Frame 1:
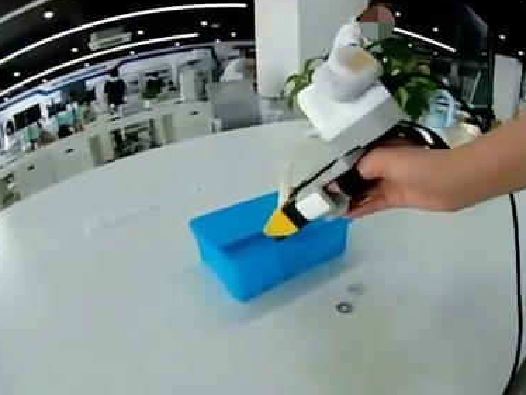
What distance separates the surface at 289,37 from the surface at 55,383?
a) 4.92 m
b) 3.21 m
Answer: b
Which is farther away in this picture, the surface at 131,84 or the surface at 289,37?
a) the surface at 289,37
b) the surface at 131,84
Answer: b
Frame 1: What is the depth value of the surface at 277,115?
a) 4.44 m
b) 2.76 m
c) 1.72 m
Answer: b
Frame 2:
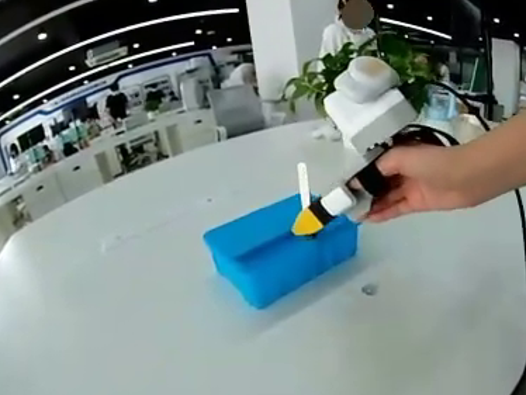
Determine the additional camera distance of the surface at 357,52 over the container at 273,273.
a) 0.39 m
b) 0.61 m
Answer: a
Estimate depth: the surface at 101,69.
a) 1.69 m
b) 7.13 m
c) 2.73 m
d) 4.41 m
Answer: d
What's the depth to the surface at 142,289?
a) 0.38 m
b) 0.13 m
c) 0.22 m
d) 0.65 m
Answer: a
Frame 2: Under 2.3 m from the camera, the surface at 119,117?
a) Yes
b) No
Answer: b
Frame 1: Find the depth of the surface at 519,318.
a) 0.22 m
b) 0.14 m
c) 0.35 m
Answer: a
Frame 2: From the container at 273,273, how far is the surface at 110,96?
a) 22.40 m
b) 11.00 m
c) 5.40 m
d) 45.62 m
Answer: c
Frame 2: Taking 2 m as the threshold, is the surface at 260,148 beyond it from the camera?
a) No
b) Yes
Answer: a
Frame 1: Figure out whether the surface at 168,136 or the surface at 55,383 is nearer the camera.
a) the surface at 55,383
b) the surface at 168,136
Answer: a
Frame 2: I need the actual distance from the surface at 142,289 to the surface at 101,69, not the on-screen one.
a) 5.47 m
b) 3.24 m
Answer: a
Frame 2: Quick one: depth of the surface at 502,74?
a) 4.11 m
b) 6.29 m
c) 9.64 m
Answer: a
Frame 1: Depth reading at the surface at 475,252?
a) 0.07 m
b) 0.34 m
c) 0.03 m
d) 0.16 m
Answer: b
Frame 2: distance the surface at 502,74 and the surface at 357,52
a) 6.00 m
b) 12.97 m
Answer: a
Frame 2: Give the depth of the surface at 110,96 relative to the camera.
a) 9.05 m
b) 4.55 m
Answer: b
